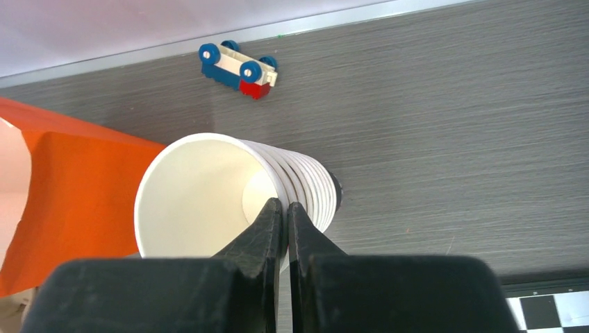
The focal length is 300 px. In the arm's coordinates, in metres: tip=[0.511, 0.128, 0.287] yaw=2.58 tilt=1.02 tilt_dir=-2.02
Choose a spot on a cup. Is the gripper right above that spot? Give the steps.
Cup: at (213, 177)
Where the gripper would land: (322, 210)
Gap right in the picture ≈ -0.054 m
Gap up in the picture ≈ 0.019 m
Picture right, in the arm's axes = (cos(yaw), sin(yaw)) = (cos(2.58), sin(2.58)) = (-0.846, 0.533)
Picture up, in the arm's axes = (-sin(yaw), cos(yaw)) = (-0.533, -0.846)
Move = gap right × picture right + gap up × picture up = -0.054 × (-0.846, 0.533) + 0.019 × (-0.533, -0.846) = (0.036, -0.045) m
Goal = tip + move = (0.511, 0.128) + (0.036, -0.045) = (0.547, 0.083) m
Length of the move = √(0.036² + (-0.045)²) = 0.058 m
Lined up (within 0.02 m)? 0.058 ≥ 0.02, so no
